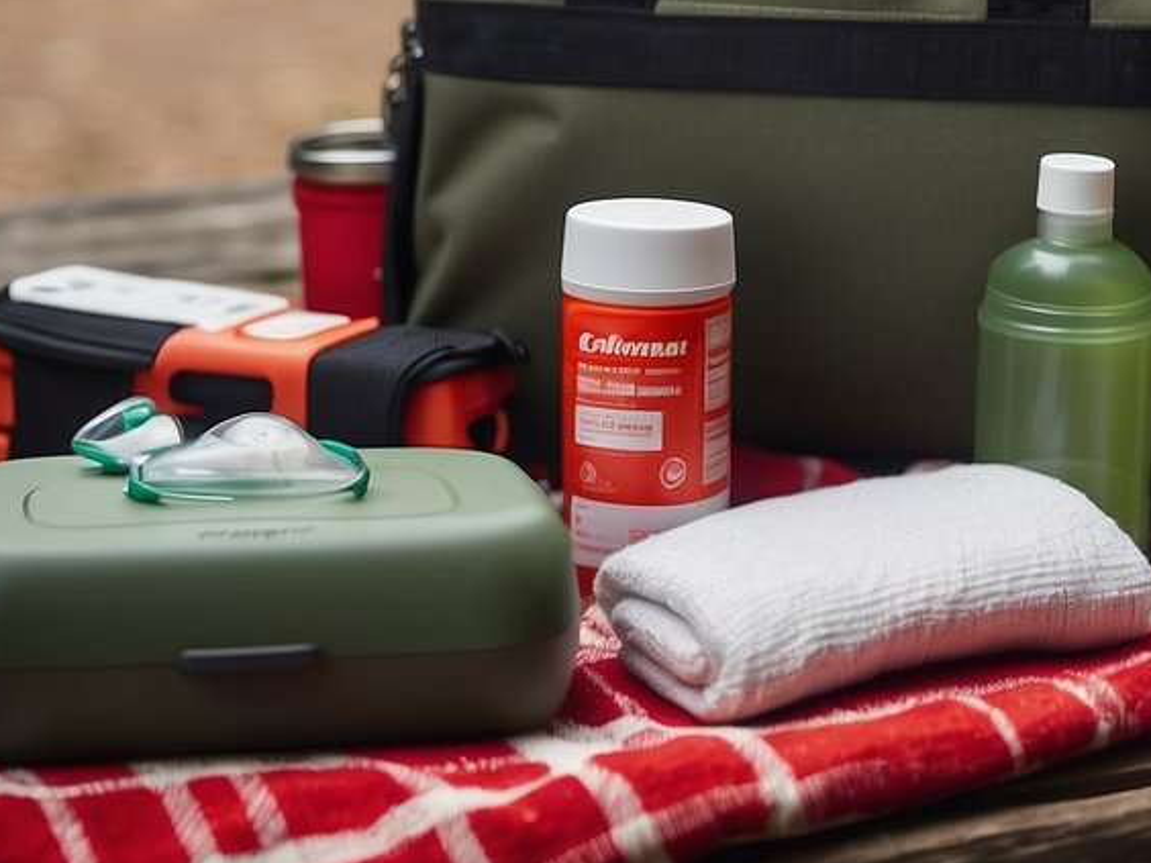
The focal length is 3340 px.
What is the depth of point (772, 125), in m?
1.24
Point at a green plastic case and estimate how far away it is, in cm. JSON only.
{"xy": [237, 611], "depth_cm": 100.0}
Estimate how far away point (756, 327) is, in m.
1.25
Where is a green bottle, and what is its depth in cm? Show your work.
Position in the image: (1072, 347)
Edges: (1062, 154), (1145, 549)
Size in the image = sqrt((1145 - 1062)^2 + (549 - 154)^2) = 404 px
True size ≈ 14.2 cm
Depth = focal length * true size / size in the image = 3340 * 14.2 / 404 = 117.4 cm
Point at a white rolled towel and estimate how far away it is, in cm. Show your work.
Position in the image: (870, 584)
Edges: (613, 619), (1137, 549)
Size in the image = sqrt((1137 - 613)^2 + (619 - 549)^2) = 529 px
True size ≈ 17.3 cm
Depth = focal length * true size / size in the image = 3340 * 17.3 / 529 = 109.2 cm
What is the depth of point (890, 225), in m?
1.23
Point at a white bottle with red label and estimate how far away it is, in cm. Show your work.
Position in the image: (643, 370)
Edges: (588, 586), (654, 200)
Size in the image = sqrt((654 - 588)^2 + (586 - 200)^2) = 392 px
True size ≈ 13.5 cm
Depth = focal length * true size / size in the image = 3340 * 13.5 / 392 = 115.0 cm
